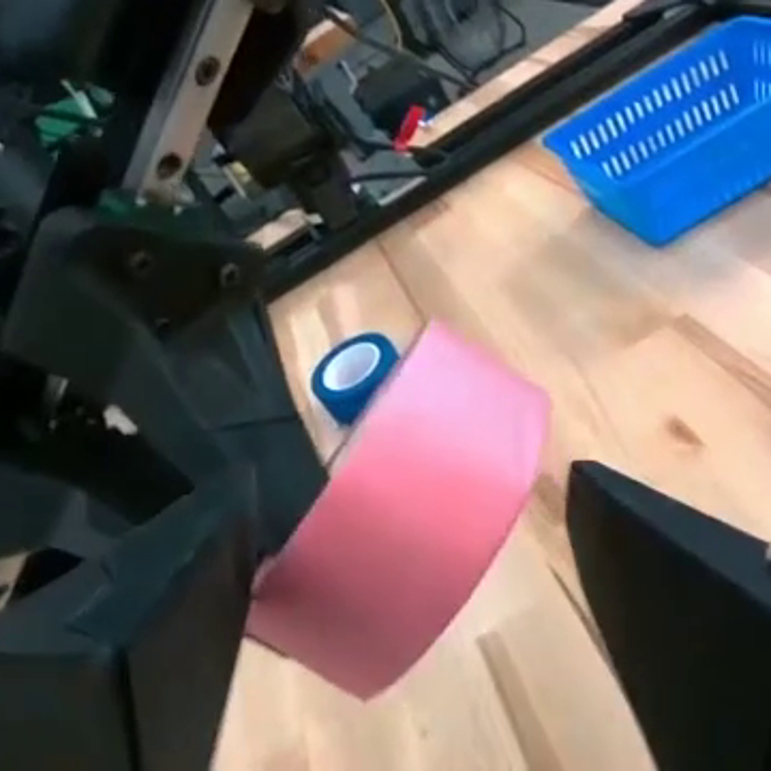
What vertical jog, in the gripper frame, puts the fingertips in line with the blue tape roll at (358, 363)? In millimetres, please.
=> It's 93mm down in the gripper's frame.
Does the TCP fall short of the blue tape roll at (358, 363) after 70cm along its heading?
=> No
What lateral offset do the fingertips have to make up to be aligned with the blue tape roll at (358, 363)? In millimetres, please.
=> Roughly 13mm to the left.
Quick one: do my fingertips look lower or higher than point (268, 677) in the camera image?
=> In the camera image, the fingertips appear higher than point (268, 677).
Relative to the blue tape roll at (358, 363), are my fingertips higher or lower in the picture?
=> The fingertips are lower in the picture.
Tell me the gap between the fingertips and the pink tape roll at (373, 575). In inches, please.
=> Estimated at 0.7in.
